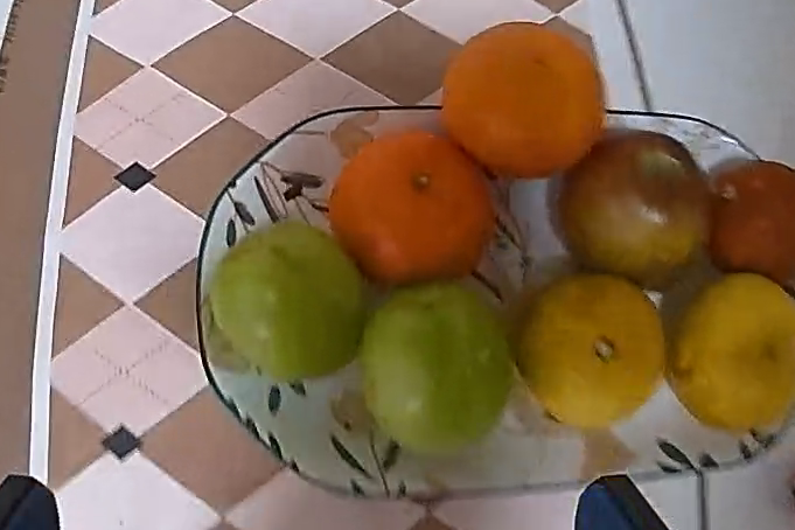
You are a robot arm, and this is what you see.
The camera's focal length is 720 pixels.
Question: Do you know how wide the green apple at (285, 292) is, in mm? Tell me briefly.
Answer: Looks like 51 millimetres.

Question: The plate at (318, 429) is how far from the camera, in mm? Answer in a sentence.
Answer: Its depth is about 272 millimetres.

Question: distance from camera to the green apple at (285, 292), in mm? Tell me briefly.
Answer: Around 238 millimetres.

